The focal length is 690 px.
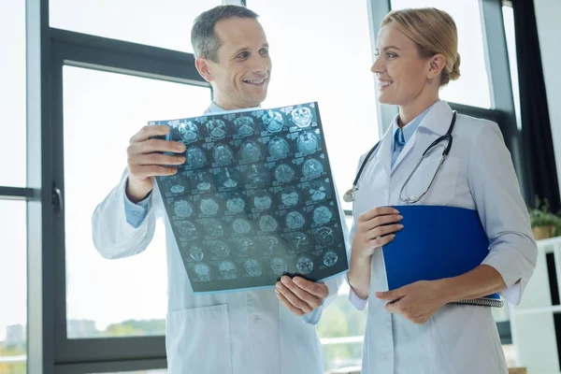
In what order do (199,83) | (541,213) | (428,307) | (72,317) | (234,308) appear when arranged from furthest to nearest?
(541,213)
(199,83)
(72,317)
(234,308)
(428,307)

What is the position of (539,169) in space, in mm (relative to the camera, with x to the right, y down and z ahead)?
(1658, -111, 4414)

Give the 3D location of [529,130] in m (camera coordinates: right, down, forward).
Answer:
(1.60, -0.36, 4.44)

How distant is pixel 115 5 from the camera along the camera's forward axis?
298 cm

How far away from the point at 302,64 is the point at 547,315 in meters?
1.88

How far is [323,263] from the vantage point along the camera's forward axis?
1.37 metres

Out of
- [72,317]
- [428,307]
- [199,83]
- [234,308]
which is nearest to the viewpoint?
[428,307]

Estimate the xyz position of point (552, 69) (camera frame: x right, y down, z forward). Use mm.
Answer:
(1785, -771, 4539)

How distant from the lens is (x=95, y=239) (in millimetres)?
1609

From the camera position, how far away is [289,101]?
3432mm

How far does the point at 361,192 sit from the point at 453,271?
1.04 feet

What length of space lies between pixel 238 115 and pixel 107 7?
1.85m

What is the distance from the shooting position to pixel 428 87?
5.05ft

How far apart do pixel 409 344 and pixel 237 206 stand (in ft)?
1.43

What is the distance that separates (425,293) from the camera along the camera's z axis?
1279mm

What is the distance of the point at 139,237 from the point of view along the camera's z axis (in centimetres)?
159

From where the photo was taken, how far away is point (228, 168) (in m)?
1.35

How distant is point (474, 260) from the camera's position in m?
1.34

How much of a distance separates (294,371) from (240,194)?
17.5 inches

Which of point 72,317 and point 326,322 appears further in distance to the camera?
point 326,322

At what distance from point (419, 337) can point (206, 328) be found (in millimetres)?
469

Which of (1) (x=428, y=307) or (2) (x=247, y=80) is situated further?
(2) (x=247, y=80)

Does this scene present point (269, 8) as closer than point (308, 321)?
No
